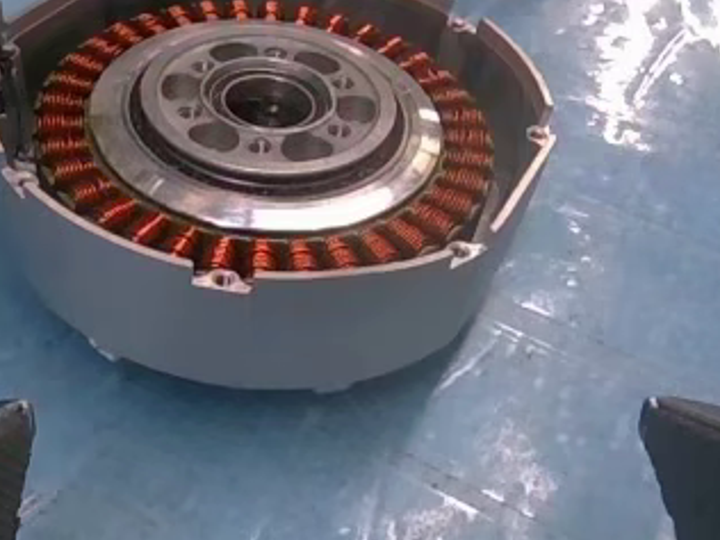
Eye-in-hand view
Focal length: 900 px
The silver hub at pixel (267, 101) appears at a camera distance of 16.2 centimeters.
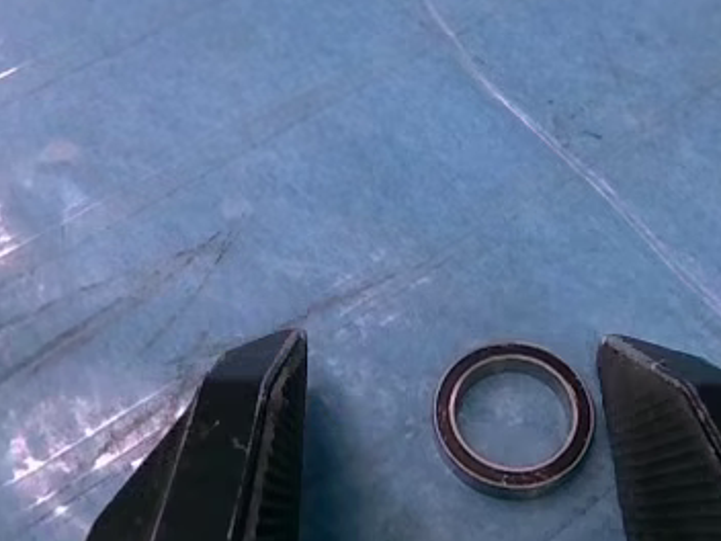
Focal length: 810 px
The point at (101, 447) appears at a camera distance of 10.8 centimeters.
